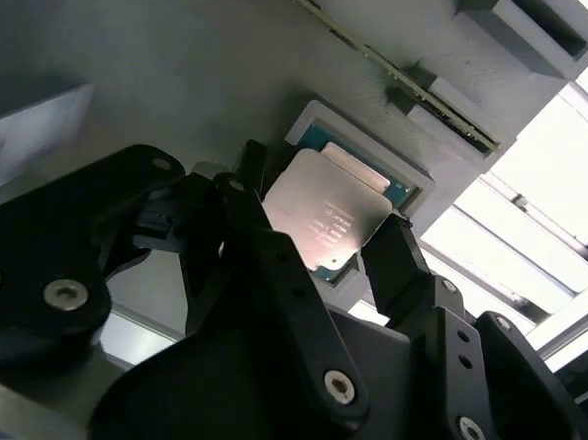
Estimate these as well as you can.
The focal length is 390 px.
Q: The point at x=39, y=80 to the point at x=43, y=116, how far?
[A] 0.7 cm
[B] 2.8 cm
[C] 1.8 cm
[D] 1.1 cm
A: B
Q: What's the camera's distance to the point at x=43, y=116?
[A] 12.3 cm
[B] 18.7 cm
[C] 43.6 cm
[D] 28.6 cm
A: A
Q: Tell me how far into the scene the point at x=35, y=7 sits, measured from the camera.
[A] 8.7 cm
[B] 13.0 cm
[C] 5.8 cm
A: B
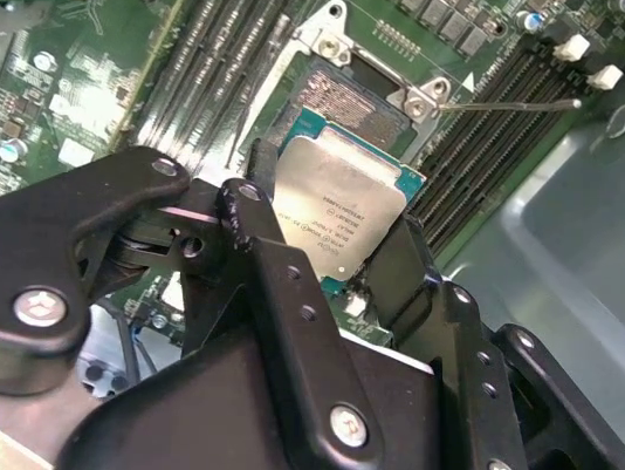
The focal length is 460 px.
Q: The point at x=363, y=15 to the point at x=302, y=246, how far?
[A] 10.3 cm
[B] 5.7 cm
[C] 3.1 cm
A: A
Q: What's the camera's distance to the point at x=170, y=310?
[A] 25.6 cm
[B] 41.9 cm
A: A
Q: Tell me how far into the scene the point at x=233, y=197 sits, measured from the camera.
[A] 5.5 cm
[B] 10.7 cm
A: B
